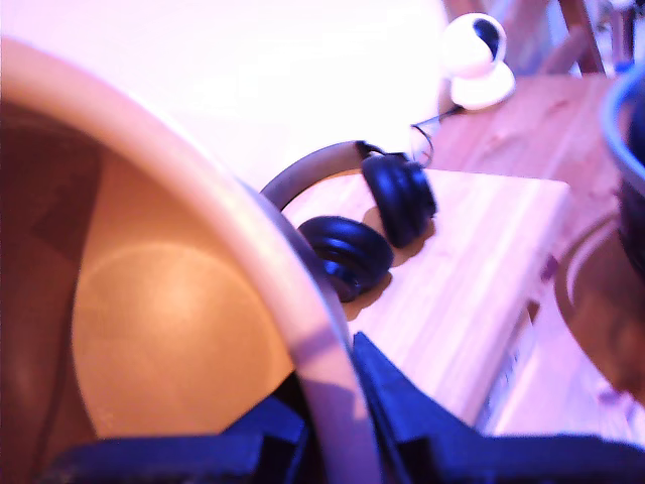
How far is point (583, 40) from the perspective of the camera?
918 millimetres

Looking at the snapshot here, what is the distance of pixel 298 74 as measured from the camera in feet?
1.628

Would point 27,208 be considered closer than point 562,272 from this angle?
Yes

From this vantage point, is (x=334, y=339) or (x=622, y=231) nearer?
(x=334, y=339)

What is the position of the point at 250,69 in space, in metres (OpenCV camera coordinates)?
(-0.083, -0.181, 0.453)

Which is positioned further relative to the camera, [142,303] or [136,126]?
[142,303]

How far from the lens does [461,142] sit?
627 millimetres

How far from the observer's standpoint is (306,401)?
83 millimetres

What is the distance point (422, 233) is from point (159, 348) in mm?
227

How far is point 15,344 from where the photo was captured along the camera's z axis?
0.162 metres

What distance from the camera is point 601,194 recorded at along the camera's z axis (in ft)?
1.563

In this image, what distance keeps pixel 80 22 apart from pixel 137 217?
0.275 metres

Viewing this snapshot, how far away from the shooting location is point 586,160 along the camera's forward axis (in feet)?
1.682

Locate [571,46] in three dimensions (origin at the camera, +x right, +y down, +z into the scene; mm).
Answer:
(467, -402, 900)

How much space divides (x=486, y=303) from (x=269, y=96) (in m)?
0.312

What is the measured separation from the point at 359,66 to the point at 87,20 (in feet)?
1.021

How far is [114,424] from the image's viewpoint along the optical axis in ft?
0.546
